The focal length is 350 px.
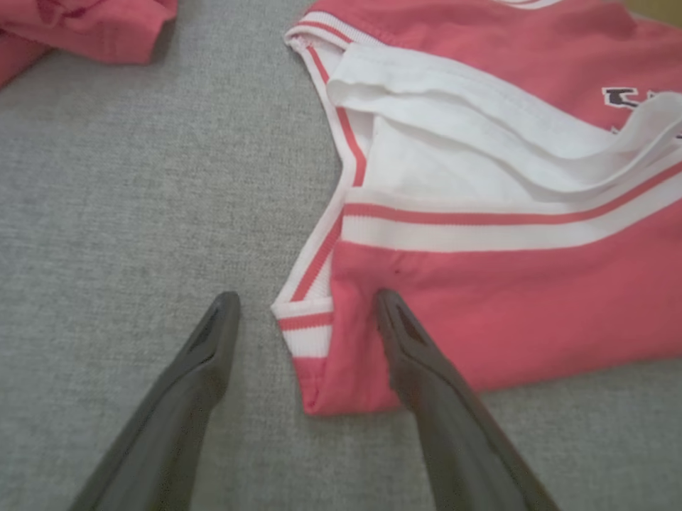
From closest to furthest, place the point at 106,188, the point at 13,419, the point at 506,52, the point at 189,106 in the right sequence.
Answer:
the point at 13,419 < the point at 106,188 < the point at 189,106 < the point at 506,52

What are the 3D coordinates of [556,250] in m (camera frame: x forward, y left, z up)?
(0.124, -0.073, 0.001)

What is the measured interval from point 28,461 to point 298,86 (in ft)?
0.50

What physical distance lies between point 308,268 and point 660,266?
0.13 meters

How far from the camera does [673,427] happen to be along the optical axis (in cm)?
11.7

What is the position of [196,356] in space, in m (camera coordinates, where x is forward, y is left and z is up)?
(0.075, 0.033, -0.023)

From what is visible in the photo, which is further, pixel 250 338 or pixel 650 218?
pixel 650 218

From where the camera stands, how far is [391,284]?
0.11 meters

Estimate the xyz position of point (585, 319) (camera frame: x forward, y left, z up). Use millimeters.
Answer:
(117, -78, -21)

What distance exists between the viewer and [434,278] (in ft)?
0.37

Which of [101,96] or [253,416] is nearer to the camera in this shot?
[253,416]

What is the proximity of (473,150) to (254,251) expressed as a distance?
0.09 meters

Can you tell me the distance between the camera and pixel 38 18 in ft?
0.32

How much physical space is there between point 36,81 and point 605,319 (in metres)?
0.22

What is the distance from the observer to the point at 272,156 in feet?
0.41

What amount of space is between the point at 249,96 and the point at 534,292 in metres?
0.13

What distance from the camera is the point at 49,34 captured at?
0.11 metres

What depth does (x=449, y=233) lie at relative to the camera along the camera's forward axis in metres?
0.12

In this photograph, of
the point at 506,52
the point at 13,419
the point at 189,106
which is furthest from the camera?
the point at 506,52

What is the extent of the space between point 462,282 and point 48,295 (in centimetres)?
12.2

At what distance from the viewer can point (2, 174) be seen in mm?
99

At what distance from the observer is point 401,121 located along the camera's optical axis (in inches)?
5.09

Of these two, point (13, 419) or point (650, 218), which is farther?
point (650, 218)
